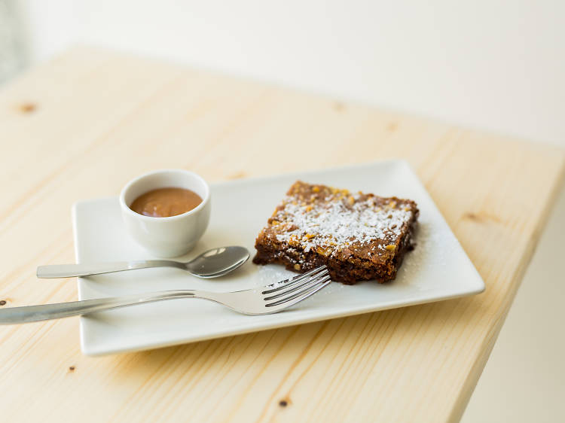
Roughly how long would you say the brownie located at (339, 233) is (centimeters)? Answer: 9.6
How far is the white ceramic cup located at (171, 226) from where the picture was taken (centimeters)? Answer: 53.3
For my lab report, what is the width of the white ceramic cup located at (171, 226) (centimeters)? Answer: 5.6
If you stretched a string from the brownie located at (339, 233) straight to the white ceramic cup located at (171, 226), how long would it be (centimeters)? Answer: 10.6
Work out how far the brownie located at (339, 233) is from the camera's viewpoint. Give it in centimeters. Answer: 53.7
